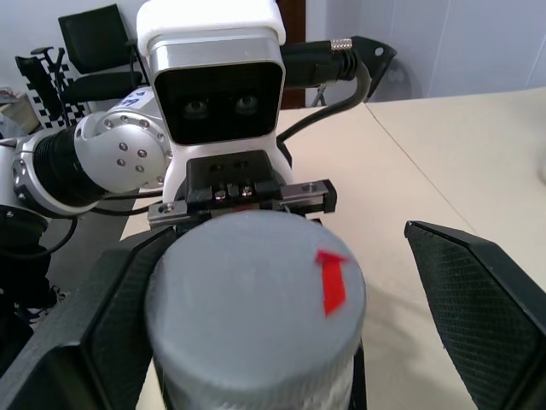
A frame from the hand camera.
### the surface at (159, 289) or the surface at (16, 148) nearer to camera
The surface at (159, 289).

### What's the depth to the grey lid near (255, 272)?
~2.9 inches.

### What's the camera's distance to the surface at (210, 194)?
~4.9 inches.

### Is the surface at (220, 149) nearer to the camera than the surface at (438, 291), or the other way round?
The surface at (438, 291).

### What's the distance to the surface at (279, 357) from the camera position?
~2.4 inches.

### Is the surface at (372, 131) more distant from the camera than 13 inches? (yes/no)
Yes.

